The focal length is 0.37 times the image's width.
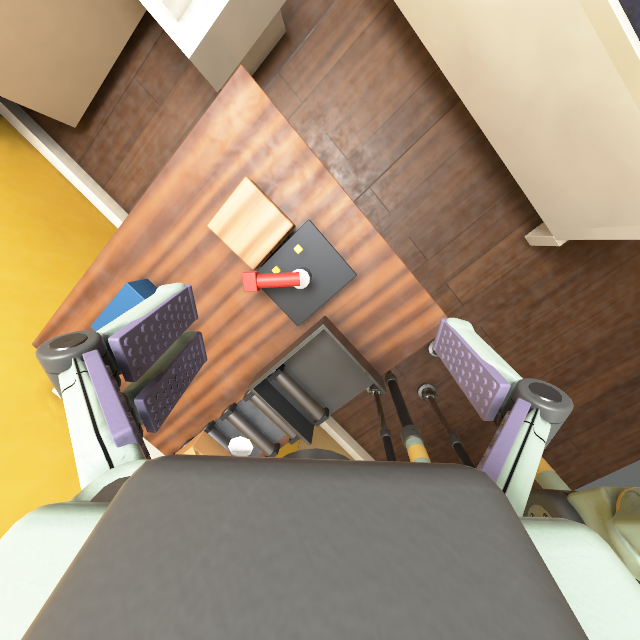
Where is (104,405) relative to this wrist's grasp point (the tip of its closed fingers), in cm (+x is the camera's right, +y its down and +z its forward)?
(-4.7, 1.4, -7.6)

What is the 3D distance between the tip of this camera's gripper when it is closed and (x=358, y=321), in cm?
34.2

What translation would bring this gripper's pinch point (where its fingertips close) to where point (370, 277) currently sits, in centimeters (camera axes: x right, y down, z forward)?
(8.7, -7.7, 31.0)

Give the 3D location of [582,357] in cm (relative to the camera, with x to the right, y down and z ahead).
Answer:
(127.6, 18.2, 125.7)

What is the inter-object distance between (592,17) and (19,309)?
1374 millimetres

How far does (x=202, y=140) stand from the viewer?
403 mm

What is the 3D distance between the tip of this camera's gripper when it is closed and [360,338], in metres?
0.353

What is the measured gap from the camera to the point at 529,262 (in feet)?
3.780

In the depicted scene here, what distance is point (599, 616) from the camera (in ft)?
0.094

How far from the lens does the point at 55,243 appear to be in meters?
0.871

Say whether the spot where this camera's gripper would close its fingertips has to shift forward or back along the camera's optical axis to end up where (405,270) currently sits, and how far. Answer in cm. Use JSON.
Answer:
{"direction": "forward", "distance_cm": 30.2}

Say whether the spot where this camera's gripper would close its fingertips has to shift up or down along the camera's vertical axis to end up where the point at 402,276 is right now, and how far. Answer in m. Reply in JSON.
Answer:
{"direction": "up", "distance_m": 0.078}

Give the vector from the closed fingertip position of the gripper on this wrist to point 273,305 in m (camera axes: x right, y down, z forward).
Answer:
(-0.084, -0.031, 0.340)

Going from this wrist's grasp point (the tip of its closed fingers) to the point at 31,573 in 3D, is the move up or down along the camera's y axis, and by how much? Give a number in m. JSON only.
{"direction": "down", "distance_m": 0.025}

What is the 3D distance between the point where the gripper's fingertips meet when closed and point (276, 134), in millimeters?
392

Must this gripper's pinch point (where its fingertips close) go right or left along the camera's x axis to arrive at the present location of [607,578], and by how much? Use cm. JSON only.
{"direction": "right", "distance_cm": 3.6}

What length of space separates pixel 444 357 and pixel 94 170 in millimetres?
1689

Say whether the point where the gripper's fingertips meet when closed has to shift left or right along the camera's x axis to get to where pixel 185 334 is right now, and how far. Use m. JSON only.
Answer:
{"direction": "left", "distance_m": 0.066}

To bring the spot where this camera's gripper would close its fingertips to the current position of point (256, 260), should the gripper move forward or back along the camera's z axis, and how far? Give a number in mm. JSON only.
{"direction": "forward", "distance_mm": 288}

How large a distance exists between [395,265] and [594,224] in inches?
31.15
